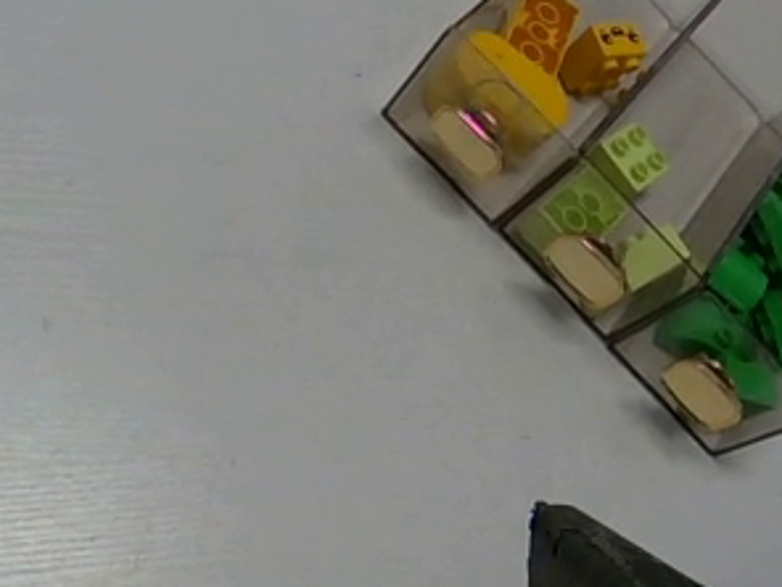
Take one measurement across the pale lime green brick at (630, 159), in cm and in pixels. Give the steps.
Real span ≈ 3.2 cm
Endpoints: (610, 136), (651, 184)
Span in the image = √((651 - 610)² + (184 - 136)²) = 63 px
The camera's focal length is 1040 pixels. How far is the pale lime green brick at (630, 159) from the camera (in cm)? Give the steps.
Distance from the camera = focal length · real span / span in the image = 1040 · 3.2 / 63 = 52.8 cm
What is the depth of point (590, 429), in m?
0.49
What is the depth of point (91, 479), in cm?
38.7
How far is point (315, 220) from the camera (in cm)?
46.6
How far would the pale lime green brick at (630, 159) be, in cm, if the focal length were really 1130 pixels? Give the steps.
Distance from the camera = focal length · real span / span in the image = 1130 · 3.2 / 63 = 57.4 cm
